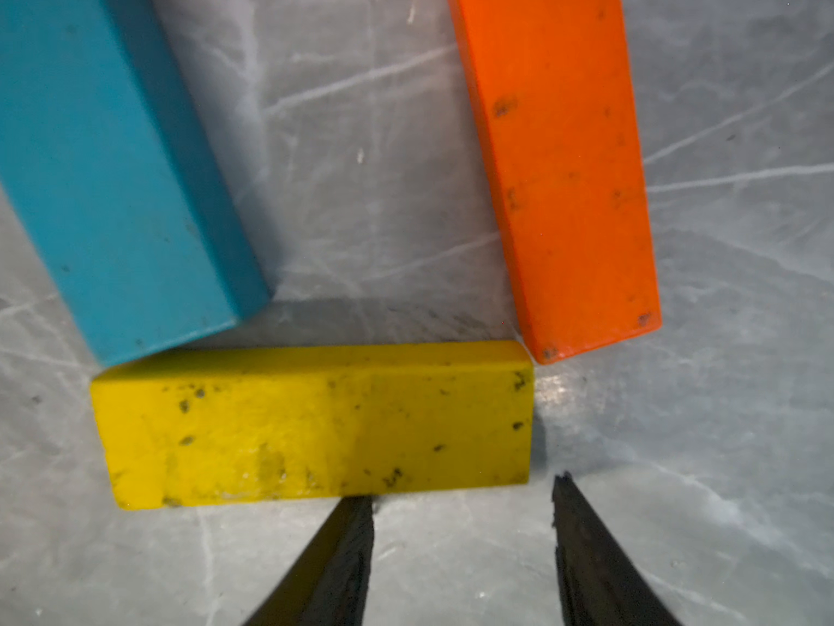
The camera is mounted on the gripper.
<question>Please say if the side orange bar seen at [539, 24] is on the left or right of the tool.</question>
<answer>right</answer>
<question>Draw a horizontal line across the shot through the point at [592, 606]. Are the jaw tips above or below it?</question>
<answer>above</answer>
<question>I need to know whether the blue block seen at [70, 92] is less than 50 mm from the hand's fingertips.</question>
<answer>no</answer>
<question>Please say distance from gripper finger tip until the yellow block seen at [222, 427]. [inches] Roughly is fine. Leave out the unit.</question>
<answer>2</answer>
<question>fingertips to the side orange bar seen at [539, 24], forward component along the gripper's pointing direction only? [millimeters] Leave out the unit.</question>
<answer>18</answer>
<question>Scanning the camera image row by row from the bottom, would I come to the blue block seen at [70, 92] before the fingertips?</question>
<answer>no</answer>
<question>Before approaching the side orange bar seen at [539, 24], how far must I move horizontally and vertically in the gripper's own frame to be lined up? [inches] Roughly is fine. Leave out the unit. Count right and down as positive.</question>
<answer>(1, -4)</answer>
